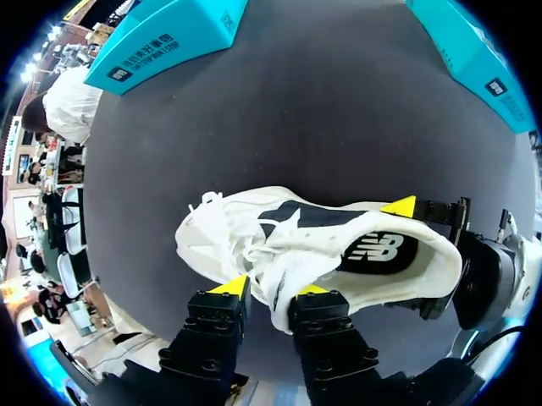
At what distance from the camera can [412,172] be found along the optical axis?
0.170m

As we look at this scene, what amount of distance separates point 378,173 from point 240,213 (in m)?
0.164

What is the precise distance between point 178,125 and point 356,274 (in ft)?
1.054

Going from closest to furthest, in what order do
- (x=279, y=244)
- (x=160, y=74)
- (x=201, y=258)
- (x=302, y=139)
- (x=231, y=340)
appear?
(x=231, y=340), (x=279, y=244), (x=201, y=258), (x=302, y=139), (x=160, y=74)

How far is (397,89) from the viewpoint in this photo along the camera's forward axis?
160 mm

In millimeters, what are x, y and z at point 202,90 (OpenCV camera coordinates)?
(-105, -186, 226)

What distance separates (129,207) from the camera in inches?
11.22

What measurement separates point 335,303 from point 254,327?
22.4 centimetres

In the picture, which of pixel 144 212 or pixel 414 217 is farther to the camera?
pixel 144 212

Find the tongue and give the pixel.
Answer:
(284, 269)

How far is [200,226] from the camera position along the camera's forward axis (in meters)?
0.171

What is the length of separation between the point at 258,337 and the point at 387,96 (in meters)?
0.410

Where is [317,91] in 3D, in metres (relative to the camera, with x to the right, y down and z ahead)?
(0.061, -0.148, 0.189)

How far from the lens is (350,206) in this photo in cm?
18.8

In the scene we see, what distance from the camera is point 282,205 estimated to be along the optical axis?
159mm

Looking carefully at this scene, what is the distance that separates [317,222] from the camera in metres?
0.123

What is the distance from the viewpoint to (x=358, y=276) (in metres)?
0.160
